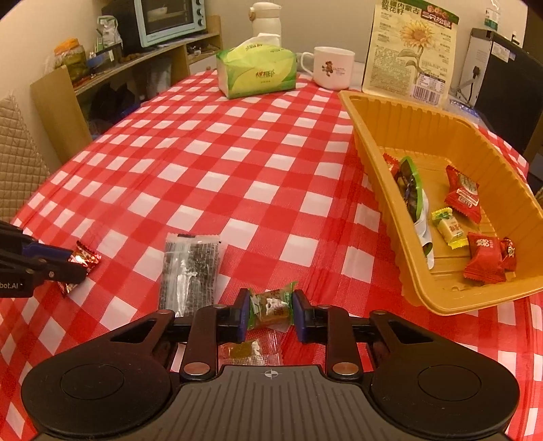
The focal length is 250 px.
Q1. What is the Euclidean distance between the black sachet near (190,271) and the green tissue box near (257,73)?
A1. 0.379m or so.

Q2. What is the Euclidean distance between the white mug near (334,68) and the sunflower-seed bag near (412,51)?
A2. 0.185m or so.

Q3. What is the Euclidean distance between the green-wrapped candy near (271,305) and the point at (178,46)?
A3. 1.234m or so.

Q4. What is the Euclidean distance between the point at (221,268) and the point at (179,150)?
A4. 0.193m or so.

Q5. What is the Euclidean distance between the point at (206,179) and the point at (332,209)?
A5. 0.137m or so.

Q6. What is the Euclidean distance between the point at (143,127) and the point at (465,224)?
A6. 0.491m or so.

